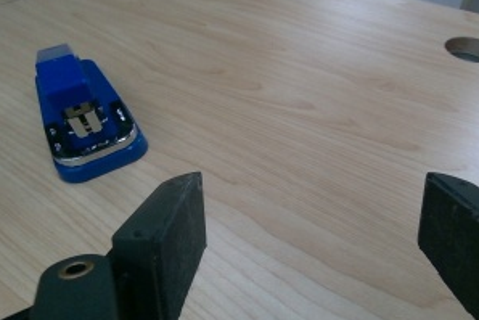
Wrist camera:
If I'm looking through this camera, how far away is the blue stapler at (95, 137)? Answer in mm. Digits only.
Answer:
224
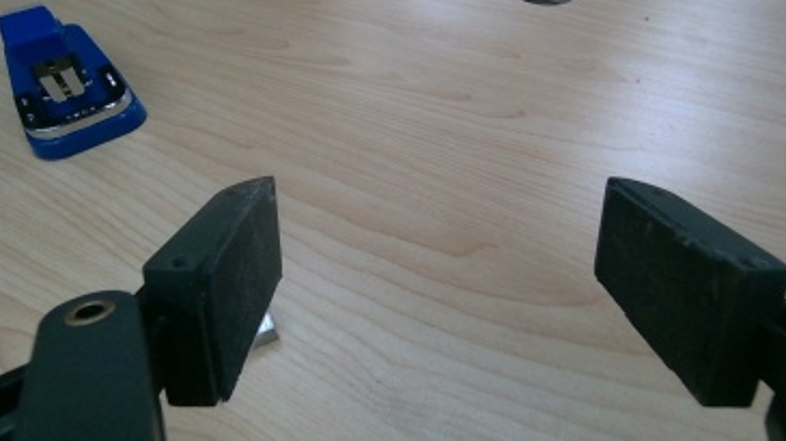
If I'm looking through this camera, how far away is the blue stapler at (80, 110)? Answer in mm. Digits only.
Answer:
248
